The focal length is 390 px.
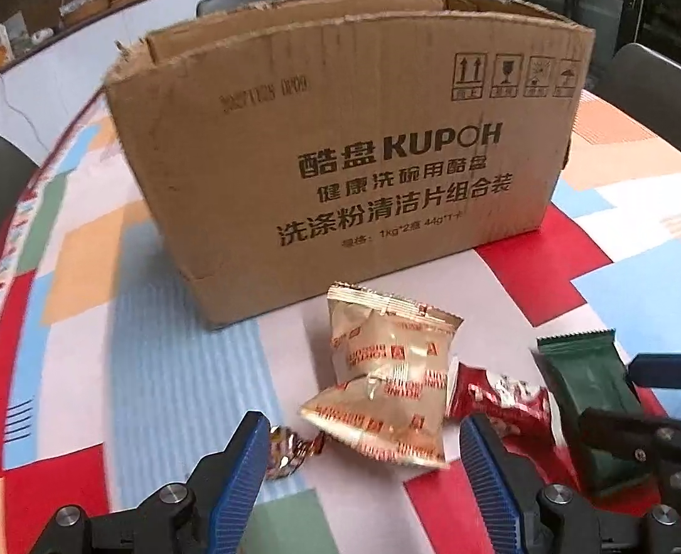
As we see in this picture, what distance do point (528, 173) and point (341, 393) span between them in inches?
6.50

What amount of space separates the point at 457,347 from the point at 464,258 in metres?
0.07

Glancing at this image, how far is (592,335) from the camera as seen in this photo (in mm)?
171

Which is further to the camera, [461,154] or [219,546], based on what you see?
[461,154]

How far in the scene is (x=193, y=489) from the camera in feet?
0.24

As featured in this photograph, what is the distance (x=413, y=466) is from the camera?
156 millimetres

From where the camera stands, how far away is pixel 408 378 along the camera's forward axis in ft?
0.48

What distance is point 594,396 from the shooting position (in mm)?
150

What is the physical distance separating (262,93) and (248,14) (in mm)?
145

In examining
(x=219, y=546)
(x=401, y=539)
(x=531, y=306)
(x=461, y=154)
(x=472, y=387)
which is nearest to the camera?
(x=219, y=546)

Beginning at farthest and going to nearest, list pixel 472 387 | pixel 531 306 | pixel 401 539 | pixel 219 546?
pixel 531 306
pixel 472 387
pixel 401 539
pixel 219 546

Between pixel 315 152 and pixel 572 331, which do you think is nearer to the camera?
pixel 315 152

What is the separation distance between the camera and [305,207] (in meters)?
0.18

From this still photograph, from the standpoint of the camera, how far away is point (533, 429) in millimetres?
147

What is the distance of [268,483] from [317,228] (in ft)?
0.40

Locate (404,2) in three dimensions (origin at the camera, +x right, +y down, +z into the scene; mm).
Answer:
(44, -211, 237)

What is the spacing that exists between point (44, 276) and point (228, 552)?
0.34 meters

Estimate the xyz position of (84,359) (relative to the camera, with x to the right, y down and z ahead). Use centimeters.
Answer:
(-17.3, 5.0, 21.4)

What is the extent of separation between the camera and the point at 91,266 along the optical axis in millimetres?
279

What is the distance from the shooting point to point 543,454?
15.0 centimetres

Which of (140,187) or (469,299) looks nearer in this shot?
(140,187)

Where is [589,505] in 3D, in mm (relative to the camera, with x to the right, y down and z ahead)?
(52, 47, 58)

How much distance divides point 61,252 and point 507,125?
376 mm
